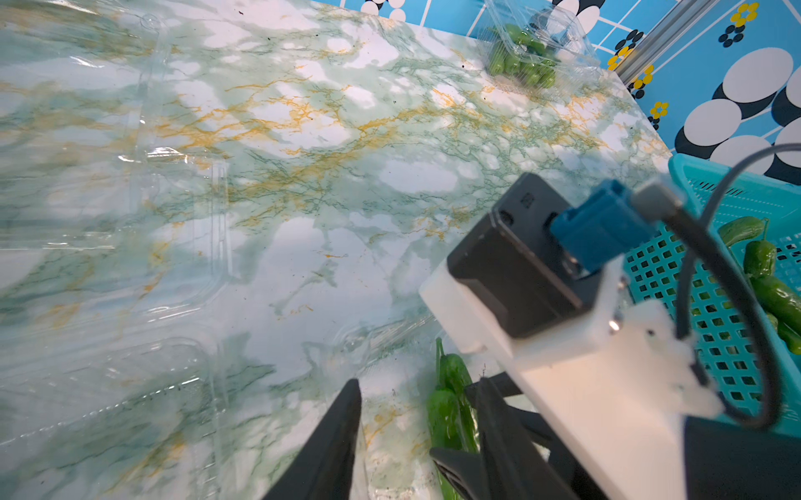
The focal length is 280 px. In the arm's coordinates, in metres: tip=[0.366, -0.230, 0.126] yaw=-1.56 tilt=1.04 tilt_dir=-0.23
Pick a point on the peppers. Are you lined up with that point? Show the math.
Peppers: at (446, 406)
Where the gripper would land if it went straight down: (350, 401)
Error right in the image ≈ 0.057 m
Error up in the image ≈ -0.004 m
Image right, in the arm's axes = (cos(yaw), sin(yaw)) = (cos(-1.56), sin(-1.56)) = (0.011, -1.000)
Image up, in the arm's axes = (-sin(yaw), cos(yaw)) = (1.000, 0.011)
Move = error right * image right + error up * image up = 0.057 * (0.011, -1.000) + (-0.004) * (1.000, 0.011) = (-0.003, -0.057) m
Target = tip + move = (0.366, -0.230) + (-0.003, -0.057) = (0.363, -0.287) m
Length of the move = sqrt((-0.003)^2 + (-0.057)^2) = 0.057 m
Lined up (within 0.02 m)? 0.057 >= 0.02, so no
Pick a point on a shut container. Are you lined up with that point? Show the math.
Shut container: at (530, 48)
Where the gripper would land if it went straight down: (350, 401)
Error right in the image ≈ 0.184 m
Error up in the image ≈ 0.391 m
Image right, in the arm's axes = (cos(yaw), sin(yaw)) = (cos(-1.56), sin(-1.56)) = (0.011, -1.000)
Image up, in the arm's axes = (-sin(yaw), cos(yaw)) = (1.000, 0.011)
Move = error right * image right + error up * image up = 0.184 * (0.011, -1.000) + 0.391 * (1.000, 0.011) = (0.393, -0.180) m
Target = tip + move = (0.366, -0.230) + (0.393, -0.180) = (0.759, -0.410) m
Length of the move = sqrt(0.393^2 + (-0.180)^2) = 0.432 m
Lined up (within 0.02 m)? 0.432 >= 0.02, so no
